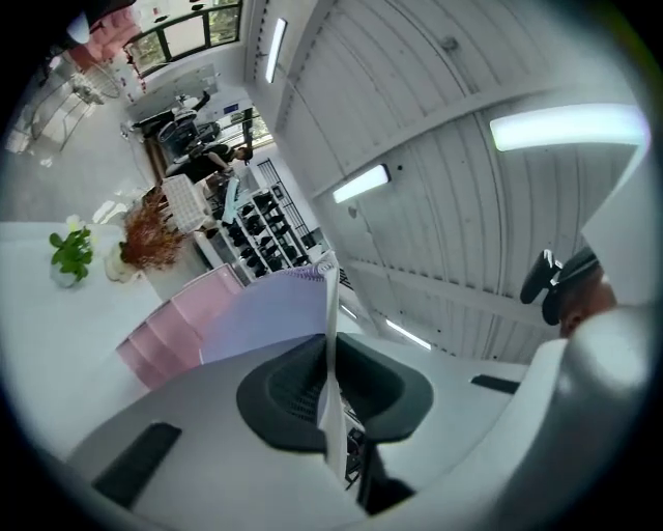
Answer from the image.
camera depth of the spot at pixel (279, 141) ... 3.15 m
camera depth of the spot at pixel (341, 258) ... 4.22 m
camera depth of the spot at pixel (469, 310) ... 1.76 m
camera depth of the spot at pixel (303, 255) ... 3.32 m
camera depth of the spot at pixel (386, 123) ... 1.31 m
